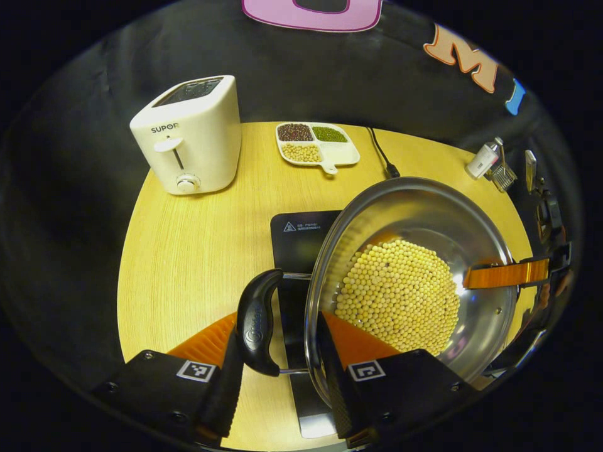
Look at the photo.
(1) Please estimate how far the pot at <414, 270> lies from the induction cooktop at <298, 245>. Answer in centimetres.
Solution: 13.5
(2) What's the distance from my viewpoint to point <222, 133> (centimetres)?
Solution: 20.5
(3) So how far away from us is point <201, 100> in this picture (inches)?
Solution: 6.3
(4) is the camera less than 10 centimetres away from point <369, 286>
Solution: nope
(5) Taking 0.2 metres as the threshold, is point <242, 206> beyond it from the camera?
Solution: yep
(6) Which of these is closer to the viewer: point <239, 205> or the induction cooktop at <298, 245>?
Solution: induction cooktop at <298, 245>
